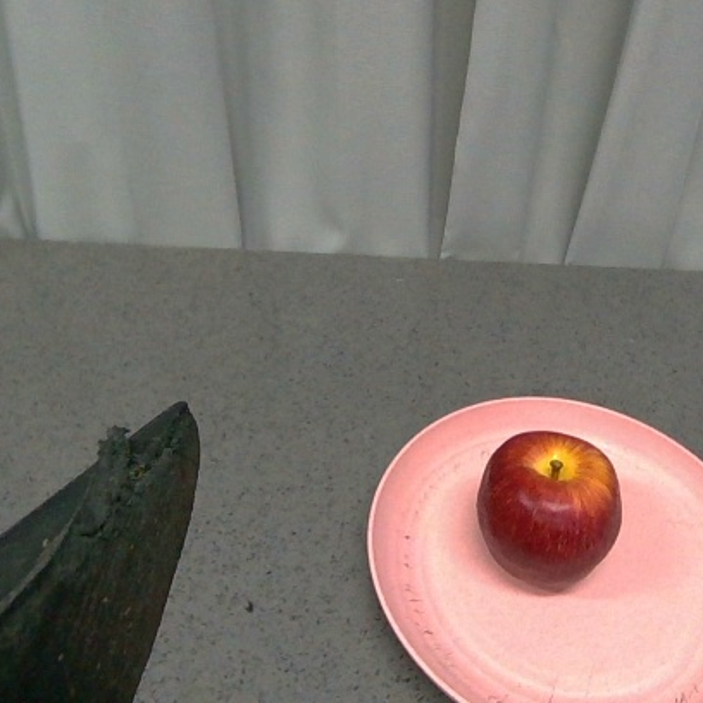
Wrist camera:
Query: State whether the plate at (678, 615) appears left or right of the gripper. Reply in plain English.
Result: For the plate at (678, 615), it's right.
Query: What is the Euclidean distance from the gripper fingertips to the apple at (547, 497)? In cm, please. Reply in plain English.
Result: 27.0 centimeters in a straight line.
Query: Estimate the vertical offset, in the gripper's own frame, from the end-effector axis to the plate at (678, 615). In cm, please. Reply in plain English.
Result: A correction of 27.4 centimeters down.
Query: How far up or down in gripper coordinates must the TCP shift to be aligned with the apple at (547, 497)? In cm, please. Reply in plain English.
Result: It's 19.7 centimeters down in the gripper's frame.
